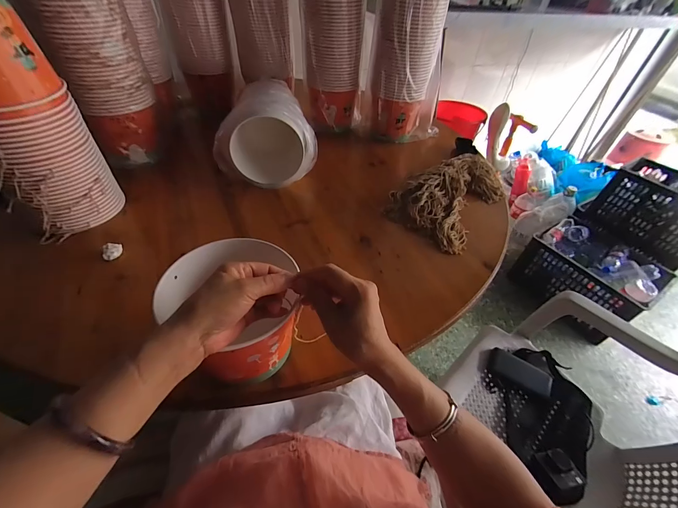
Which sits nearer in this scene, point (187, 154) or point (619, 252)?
point (187, 154)

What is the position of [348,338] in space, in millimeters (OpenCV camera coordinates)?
(10, 85, 303)

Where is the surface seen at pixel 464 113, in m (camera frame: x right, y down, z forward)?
(0.675, -0.757, 1.626)

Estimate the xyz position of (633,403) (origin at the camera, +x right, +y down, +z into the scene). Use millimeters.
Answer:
(1144, 583, 1175)

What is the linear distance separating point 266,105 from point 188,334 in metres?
0.567

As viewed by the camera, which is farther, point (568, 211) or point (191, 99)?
point (568, 211)

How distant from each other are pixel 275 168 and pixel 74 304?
0.538 m

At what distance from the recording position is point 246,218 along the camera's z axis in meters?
0.647

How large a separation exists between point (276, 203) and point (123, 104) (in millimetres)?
396

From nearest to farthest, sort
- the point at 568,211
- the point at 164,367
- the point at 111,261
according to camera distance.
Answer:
the point at 164,367, the point at 111,261, the point at 568,211

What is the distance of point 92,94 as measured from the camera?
623 millimetres

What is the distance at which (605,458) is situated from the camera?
68.9 centimetres

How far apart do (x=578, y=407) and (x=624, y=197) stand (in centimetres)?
114.3

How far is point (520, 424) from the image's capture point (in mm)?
747

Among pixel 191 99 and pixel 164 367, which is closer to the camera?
pixel 164 367

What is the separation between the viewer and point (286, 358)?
43.6 centimetres

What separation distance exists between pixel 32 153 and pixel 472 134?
1.625 meters

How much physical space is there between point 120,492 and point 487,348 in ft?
2.854

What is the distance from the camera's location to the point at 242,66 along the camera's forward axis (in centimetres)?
90.8

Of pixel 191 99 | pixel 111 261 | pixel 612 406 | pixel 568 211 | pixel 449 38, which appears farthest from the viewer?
pixel 449 38

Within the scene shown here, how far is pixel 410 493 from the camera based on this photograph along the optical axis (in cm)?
45.9

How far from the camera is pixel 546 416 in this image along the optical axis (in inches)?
30.11

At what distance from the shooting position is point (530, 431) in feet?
2.425
